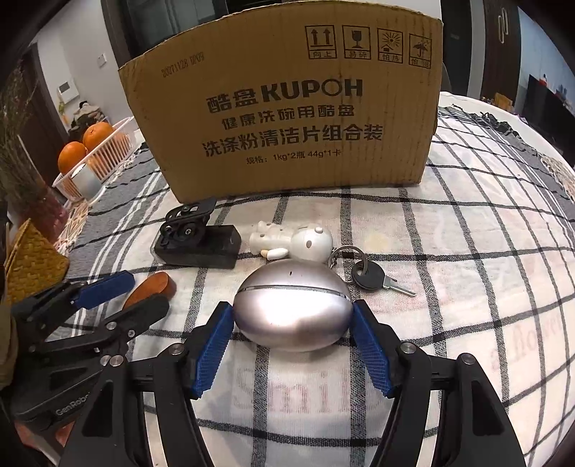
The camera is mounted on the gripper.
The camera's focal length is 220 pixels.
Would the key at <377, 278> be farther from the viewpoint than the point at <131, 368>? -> yes
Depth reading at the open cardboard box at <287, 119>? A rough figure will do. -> 13 centimeters
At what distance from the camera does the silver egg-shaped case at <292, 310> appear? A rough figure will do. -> 10 centimeters
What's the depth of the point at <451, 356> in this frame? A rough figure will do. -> 9 centimeters
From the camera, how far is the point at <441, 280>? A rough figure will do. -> 12 centimeters
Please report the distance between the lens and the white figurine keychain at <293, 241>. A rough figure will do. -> 13 centimeters
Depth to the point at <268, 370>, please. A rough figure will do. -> 11 centimeters
